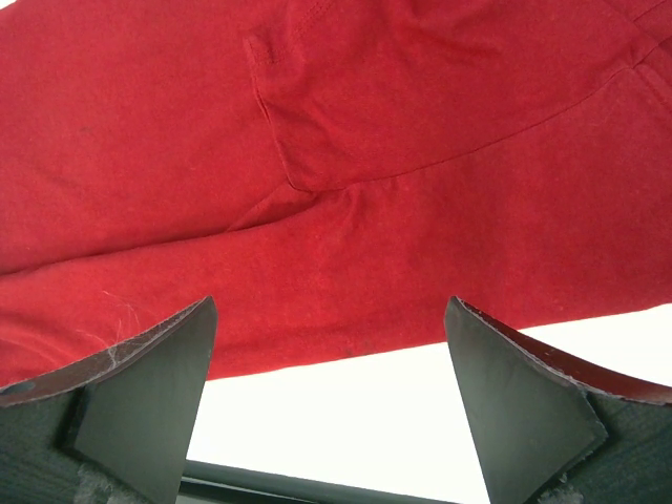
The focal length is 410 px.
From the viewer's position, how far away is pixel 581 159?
9.37 inches

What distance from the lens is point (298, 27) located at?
27.1 centimetres

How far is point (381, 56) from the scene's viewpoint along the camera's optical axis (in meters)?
0.261

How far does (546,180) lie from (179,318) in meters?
0.221

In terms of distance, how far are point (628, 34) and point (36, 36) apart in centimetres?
42.5

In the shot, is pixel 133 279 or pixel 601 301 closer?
pixel 601 301

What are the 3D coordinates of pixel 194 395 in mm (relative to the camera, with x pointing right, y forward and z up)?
(-44, 128, -45)

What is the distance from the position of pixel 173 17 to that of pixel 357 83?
151mm

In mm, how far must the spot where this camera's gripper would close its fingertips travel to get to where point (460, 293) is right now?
143

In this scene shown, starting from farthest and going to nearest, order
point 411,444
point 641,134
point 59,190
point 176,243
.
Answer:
point 59,190 → point 176,243 → point 411,444 → point 641,134

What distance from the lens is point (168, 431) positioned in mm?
108

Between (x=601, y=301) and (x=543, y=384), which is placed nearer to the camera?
(x=543, y=384)

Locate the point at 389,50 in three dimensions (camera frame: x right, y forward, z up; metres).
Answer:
(0.035, 0.259, 0.128)

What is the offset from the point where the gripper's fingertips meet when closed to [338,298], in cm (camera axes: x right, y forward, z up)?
(0.5, 14.1, -1.1)

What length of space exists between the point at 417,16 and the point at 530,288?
0.181 m

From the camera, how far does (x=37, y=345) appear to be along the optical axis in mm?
375

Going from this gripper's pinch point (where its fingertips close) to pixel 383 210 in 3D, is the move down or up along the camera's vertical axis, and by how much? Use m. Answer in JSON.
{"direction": "up", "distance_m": 0.049}

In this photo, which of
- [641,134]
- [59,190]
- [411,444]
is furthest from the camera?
[59,190]

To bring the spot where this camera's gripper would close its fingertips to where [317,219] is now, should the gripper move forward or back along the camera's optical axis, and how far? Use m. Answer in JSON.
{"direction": "forward", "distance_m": 0.135}

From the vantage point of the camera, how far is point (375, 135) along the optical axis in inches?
10.60

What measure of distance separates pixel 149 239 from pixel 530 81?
11.57 inches

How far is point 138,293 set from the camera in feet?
1.102

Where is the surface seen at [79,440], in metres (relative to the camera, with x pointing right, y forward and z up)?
(-0.044, 0.070, -0.033)

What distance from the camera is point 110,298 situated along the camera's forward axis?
0.344m

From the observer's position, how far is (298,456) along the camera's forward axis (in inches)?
12.49

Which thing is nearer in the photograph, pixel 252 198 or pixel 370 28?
pixel 370 28

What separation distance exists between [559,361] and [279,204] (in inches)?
9.02
